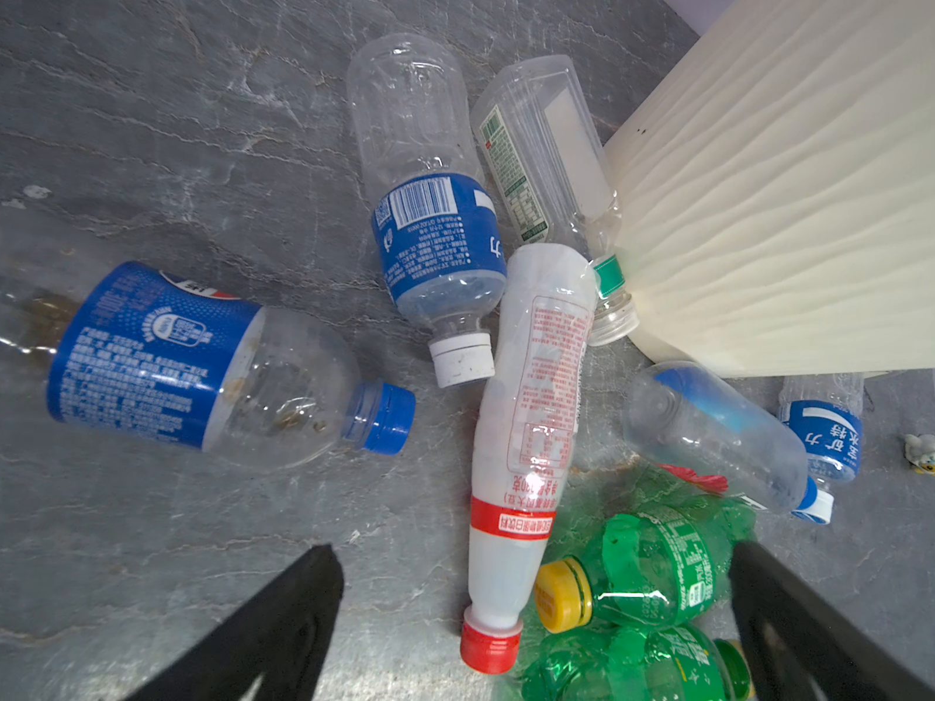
<question>Which horizontal direction in the camera image points from the white cap at pixel (463, 354) toward the green bottle at pixel (646, 578): right or left?</question>
<answer>right</answer>
<question>Suppose a toy car drives from the green bottle at pixel (646, 578) straight to the photo's left side. Does it have to cross the middle of the photo?</question>
<answer>yes</answer>
